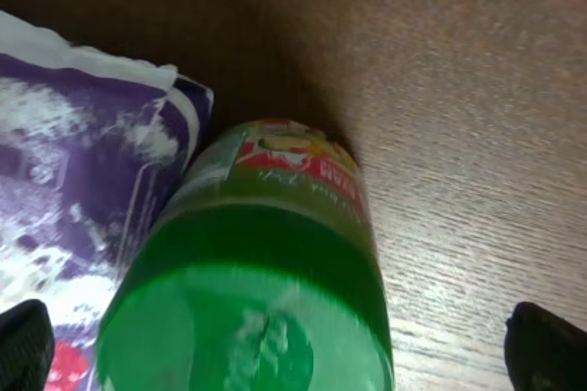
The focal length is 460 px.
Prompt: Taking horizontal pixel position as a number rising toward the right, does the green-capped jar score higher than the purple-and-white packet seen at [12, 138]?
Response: yes

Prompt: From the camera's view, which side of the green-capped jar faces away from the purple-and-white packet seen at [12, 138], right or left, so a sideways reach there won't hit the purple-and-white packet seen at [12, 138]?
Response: right

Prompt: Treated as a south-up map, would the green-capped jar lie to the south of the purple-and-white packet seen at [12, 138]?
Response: no

